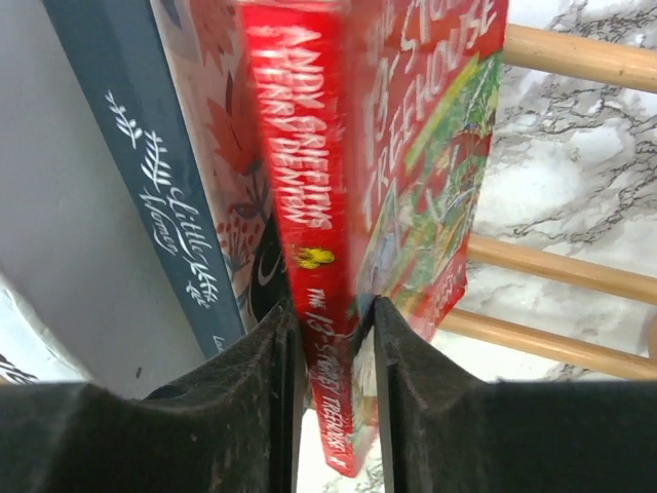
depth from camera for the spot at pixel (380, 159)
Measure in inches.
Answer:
4.1 in, roughly.
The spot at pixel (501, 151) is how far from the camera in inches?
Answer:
The spot at pixel (501, 151) sits about 11.5 in away.
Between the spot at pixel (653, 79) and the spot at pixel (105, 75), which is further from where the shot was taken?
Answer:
The spot at pixel (653, 79) lies farther out.
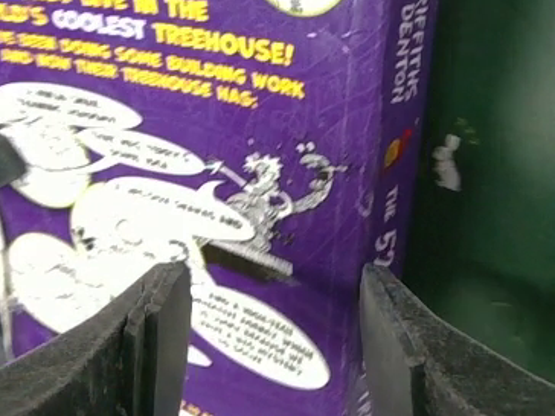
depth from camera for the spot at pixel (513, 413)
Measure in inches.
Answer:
2.6 in, roughly.
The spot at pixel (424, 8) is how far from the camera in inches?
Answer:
The spot at pixel (424, 8) sits about 5.1 in away.
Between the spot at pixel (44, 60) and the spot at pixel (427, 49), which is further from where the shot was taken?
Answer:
The spot at pixel (44, 60) lies farther out.
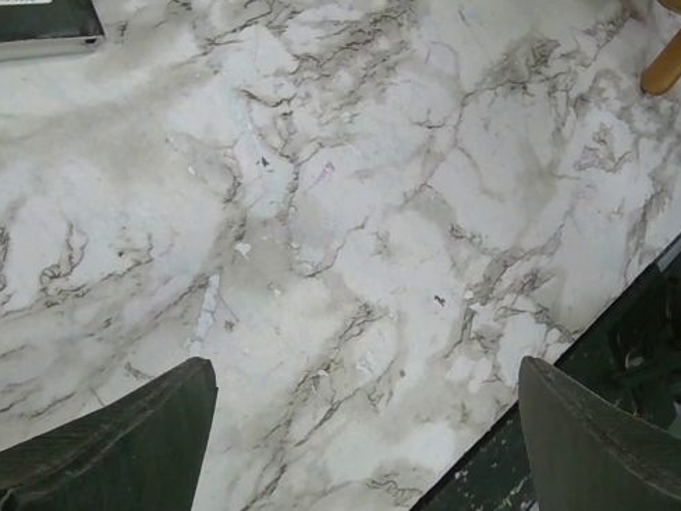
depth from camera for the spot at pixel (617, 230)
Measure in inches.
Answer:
19.4 in, roughly.
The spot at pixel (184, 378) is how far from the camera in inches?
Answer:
The spot at pixel (184, 378) sits about 5.0 in away.
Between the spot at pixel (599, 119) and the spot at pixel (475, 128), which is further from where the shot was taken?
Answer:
The spot at pixel (599, 119) lies farther out.
